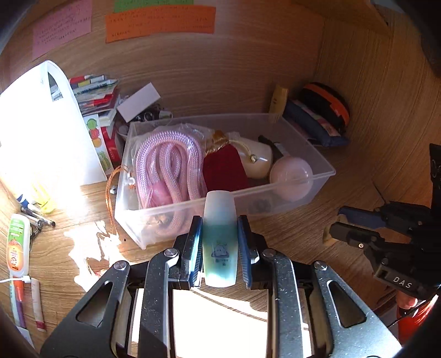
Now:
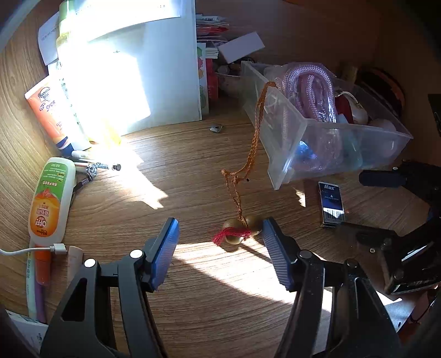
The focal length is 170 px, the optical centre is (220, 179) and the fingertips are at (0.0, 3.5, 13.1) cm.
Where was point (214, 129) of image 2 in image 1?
[112, 191]
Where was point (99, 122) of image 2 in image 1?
[39, 187]
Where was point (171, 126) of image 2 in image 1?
[88, 187]
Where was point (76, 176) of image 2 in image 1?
[31, 227]
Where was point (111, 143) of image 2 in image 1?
[50, 202]
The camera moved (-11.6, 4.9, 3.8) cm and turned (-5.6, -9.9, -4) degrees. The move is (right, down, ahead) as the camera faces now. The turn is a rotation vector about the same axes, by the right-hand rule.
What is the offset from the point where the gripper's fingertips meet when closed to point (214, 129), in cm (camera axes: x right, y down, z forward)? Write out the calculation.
Match in image 1: (112, 191)
Lens distortion: too large to triangulate
Depth by eye ≈ 20.9 cm
Right of the camera = (x − centre x) × depth / focal length = (214 − 220) × 20.9 / 170 = -0.7 cm
Down from the camera = (y − centre y) × depth / focal length = (129 − 179) × 20.9 / 170 = -6.1 cm
From the fingertips = (right, down, depth) − fingertips = (-0.7, -6.1, 20.9) − (0.0, 3.5, 13.1) = (-0.7, -9.6, 7.8) cm
Would the fingertips close on that exact spot? no
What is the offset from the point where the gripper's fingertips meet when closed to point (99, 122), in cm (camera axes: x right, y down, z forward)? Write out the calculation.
Match in image 1: (39, 187)
Lens distortion: too large to triangulate
Depth by eye ≈ 17.2 cm
Right of the camera ≈ -15.8 cm
Down from the camera ≈ -7.4 cm
From the fingertips = (right, down, depth) − fingertips = (-15.8, -7.4, 17.2) − (0.0, 3.5, 13.1) = (-15.8, -10.9, 4.1) cm
Would the fingertips close on that exact spot? no
